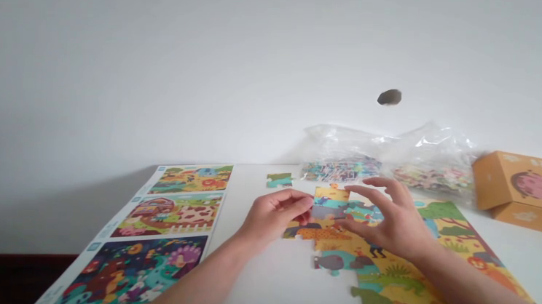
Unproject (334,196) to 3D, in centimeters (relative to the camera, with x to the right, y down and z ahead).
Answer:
(8.8, 8.1, 30.0)

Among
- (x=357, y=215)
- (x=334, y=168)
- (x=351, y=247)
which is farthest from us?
(x=334, y=168)

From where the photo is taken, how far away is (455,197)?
0.366 metres

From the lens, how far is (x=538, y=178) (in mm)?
331

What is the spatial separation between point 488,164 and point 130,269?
2.219ft

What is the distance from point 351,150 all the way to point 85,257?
502 mm

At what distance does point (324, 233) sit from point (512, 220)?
0.312 metres

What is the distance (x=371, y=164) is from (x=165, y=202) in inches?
16.61

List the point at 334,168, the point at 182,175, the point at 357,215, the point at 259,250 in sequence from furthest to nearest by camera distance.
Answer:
the point at 182,175, the point at 334,168, the point at 357,215, the point at 259,250

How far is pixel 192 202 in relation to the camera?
0.449m

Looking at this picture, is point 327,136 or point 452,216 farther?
point 327,136

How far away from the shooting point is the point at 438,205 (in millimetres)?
367

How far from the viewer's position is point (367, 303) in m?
0.238

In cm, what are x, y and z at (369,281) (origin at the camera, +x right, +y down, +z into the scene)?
(12.6, 22.0, 26.3)

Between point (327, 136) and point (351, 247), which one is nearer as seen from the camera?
point (351, 247)

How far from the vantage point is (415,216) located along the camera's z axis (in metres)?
0.252

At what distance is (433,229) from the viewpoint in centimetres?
32.1

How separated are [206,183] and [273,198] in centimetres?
23.7

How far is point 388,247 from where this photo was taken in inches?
9.75

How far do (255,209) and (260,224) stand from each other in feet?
0.093

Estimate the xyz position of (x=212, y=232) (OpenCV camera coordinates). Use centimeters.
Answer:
(-9.1, 17.1, 37.3)

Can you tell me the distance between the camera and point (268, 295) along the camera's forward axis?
0.269m

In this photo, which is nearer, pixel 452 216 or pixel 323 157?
pixel 452 216
